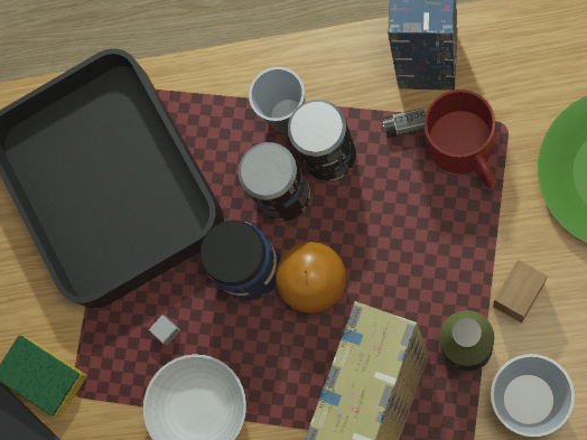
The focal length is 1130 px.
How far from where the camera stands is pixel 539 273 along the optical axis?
1250mm

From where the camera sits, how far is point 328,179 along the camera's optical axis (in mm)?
1359

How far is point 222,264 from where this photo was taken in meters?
1.25

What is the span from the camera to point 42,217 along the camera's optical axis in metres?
1.41

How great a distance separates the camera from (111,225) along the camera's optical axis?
1398mm

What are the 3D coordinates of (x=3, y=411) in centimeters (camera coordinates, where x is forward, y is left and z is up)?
(136.2, 34.9, -23.1)

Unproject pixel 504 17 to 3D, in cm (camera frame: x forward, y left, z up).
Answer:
(138.1, -25.9, 24.8)

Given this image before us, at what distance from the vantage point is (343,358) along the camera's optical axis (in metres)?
1.02

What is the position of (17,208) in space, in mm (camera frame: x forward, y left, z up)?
(1374, 335, 13)

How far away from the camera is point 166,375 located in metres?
1.33

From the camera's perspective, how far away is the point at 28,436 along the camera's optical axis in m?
1.35

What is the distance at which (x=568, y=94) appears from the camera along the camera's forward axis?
1.35 meters

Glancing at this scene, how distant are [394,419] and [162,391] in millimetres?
325
